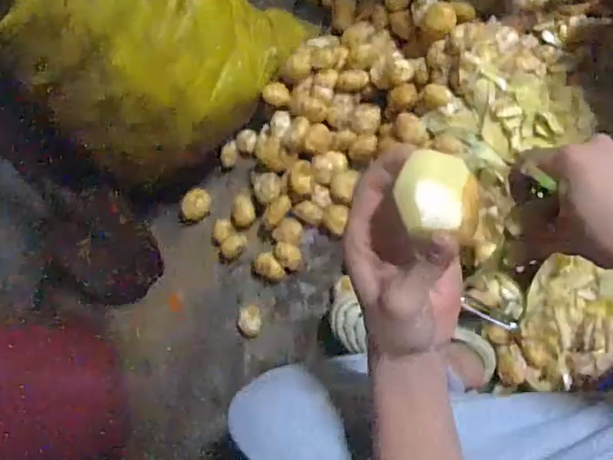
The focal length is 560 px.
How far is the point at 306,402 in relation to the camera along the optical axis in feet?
1.565

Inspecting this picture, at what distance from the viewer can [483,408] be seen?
0.498m

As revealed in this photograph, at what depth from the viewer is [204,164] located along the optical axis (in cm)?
110.2

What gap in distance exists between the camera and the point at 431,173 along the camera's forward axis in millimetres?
307

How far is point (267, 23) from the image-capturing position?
1.019 meters

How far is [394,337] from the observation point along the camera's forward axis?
342 mm

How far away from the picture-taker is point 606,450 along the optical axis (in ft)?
1.317
